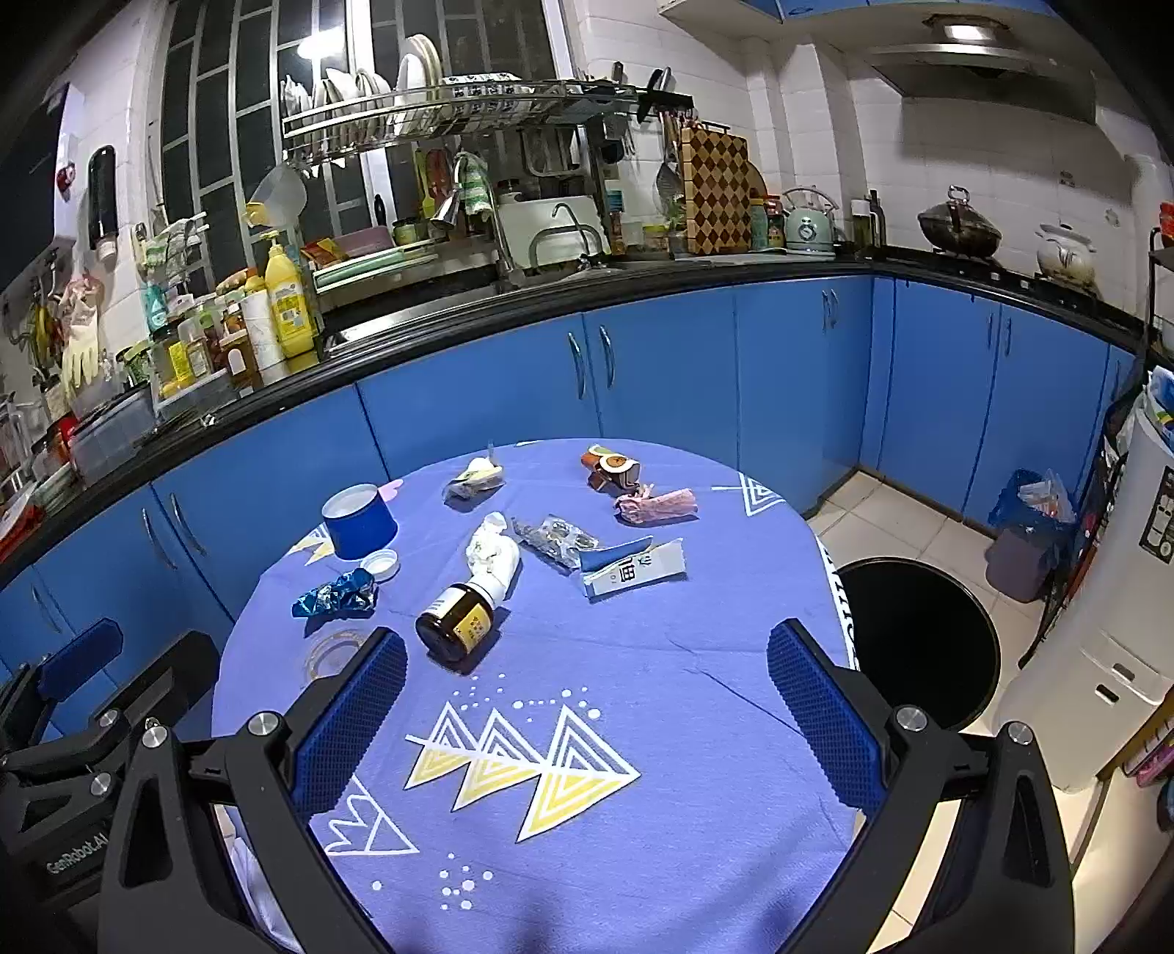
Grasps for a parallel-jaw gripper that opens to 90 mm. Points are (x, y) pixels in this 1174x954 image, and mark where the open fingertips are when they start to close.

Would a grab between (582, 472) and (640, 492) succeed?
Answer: Yes

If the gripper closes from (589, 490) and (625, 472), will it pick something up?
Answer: Yes

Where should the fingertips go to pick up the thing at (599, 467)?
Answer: [[577, 480], [648, 479]]

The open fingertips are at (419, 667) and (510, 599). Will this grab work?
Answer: Yes

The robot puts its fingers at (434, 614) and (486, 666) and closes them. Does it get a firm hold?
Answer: Yes

